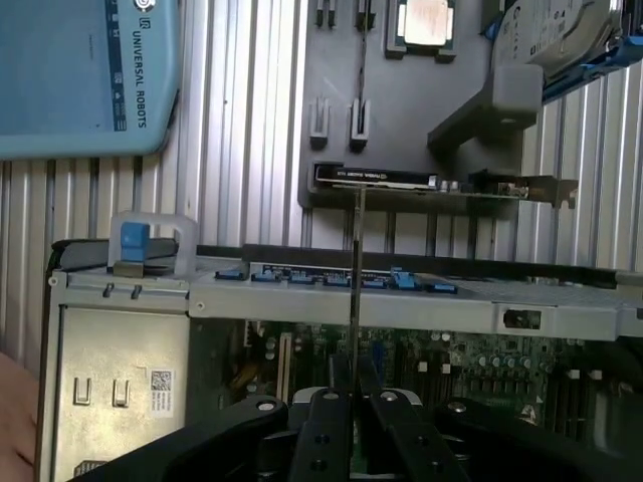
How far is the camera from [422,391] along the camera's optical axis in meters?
0.356

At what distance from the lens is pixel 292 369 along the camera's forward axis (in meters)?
0.354

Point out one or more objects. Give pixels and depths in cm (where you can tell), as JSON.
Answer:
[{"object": "expansion card", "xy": [377, 177], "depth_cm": 29.3}, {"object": "blue teach pendant", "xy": [89, 71], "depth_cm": 33.2}, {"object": "motherboard", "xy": [451, 355], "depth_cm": 35.8}, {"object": "ram", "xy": [357, 270]}]

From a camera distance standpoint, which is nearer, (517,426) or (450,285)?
(517,426)

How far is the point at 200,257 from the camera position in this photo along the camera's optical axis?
0.353 metres

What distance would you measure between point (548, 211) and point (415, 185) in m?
0.176

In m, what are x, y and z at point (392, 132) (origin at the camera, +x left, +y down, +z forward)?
(-0.066, -0.105, 0.363)

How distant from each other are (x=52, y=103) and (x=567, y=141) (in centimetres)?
47.2

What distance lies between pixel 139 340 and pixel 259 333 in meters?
0.140

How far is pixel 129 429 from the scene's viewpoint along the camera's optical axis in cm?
20.5

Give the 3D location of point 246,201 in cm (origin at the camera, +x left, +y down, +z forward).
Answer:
(7.0, -4.2, 37.1)

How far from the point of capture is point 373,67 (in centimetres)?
36.2

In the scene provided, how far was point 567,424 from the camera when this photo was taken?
1.185ft

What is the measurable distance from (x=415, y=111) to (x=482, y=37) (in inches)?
3.71

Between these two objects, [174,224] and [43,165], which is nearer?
[174,224]

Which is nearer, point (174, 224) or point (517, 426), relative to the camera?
point (517, 426)

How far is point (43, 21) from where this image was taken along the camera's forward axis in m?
0.330

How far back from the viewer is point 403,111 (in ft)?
1.193
